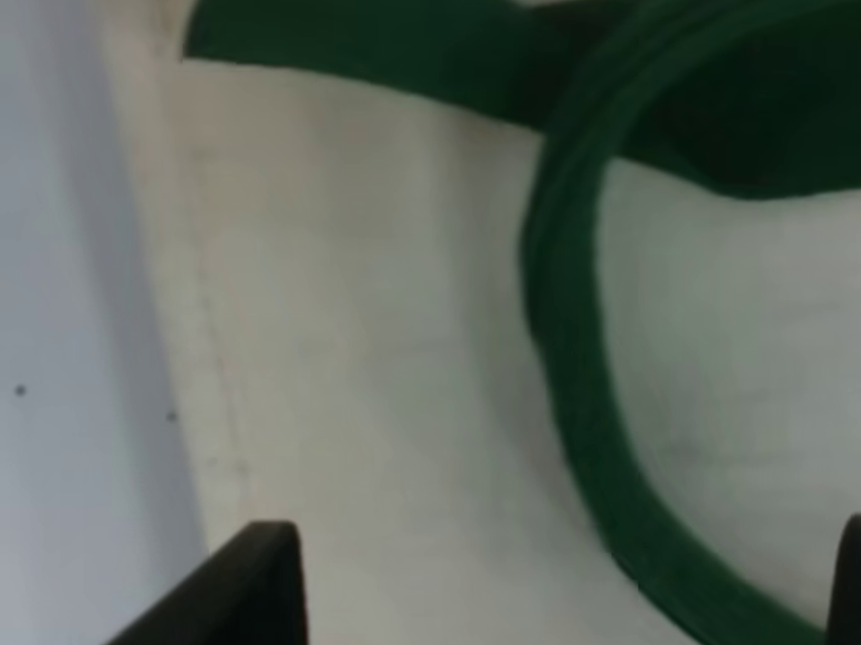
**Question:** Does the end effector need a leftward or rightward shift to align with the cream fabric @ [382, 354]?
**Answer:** Left, I think.

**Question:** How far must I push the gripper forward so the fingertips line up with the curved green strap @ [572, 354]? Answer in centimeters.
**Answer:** Roughly 9.6 cm.

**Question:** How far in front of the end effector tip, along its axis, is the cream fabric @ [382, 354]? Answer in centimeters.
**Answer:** About 9.9 cm along the axis.

